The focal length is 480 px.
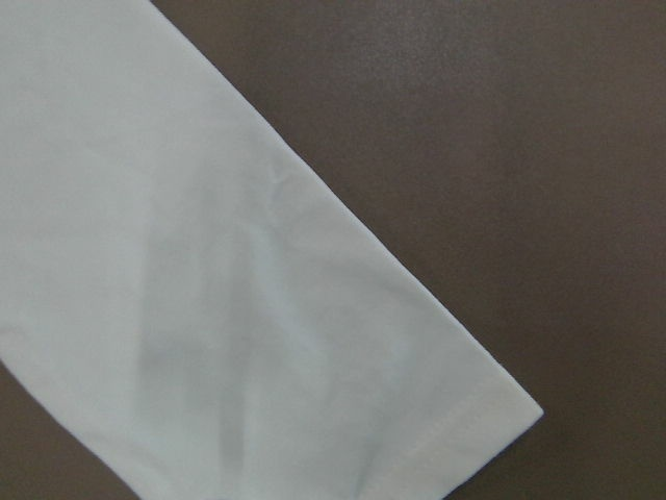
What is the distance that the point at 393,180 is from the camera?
0.568 feet

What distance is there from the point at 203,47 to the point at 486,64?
105 millimetres

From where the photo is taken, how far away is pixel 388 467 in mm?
162

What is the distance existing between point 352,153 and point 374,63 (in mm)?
35

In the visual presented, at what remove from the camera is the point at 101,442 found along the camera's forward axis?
6.62 inches

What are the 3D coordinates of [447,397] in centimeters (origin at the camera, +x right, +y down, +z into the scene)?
(3.9, 5.1, 16.3)

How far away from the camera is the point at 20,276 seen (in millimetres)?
175

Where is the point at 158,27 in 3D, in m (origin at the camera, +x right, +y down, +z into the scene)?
(-0.066, -0.083, 0.180)

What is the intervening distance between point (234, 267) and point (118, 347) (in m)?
0.050

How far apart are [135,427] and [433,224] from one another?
0.127 meters

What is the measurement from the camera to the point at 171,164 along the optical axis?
176mm

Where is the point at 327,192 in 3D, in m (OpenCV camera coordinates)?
(-0.003, -0.020, 0.172)

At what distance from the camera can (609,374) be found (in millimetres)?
165

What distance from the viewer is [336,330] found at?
168mm

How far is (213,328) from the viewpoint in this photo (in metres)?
0.169

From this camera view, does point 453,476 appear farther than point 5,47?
No

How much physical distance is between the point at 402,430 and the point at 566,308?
0.071 metres

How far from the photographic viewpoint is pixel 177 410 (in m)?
0.169

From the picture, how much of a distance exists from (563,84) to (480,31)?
0.036 meters
